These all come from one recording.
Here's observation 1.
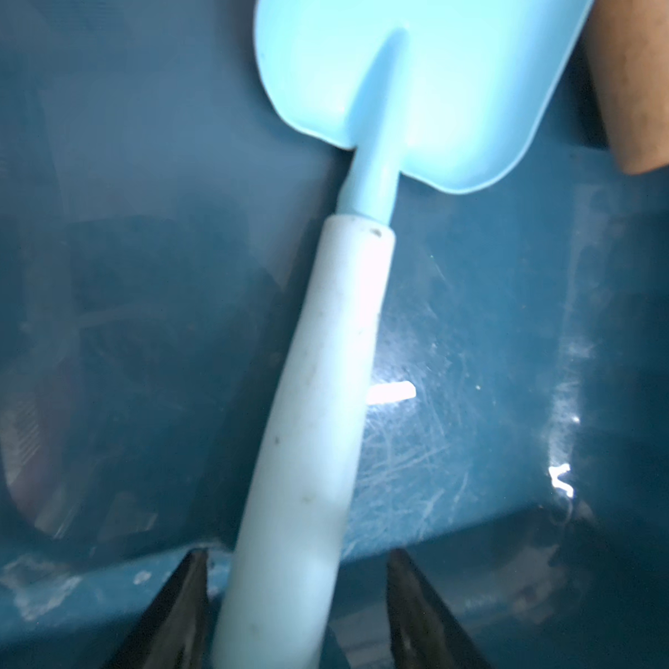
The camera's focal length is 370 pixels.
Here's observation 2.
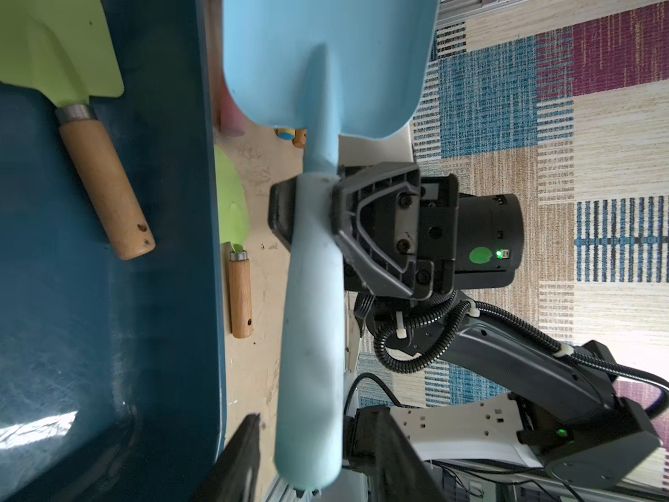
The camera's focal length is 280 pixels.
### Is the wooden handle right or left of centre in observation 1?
right

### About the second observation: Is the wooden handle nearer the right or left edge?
left

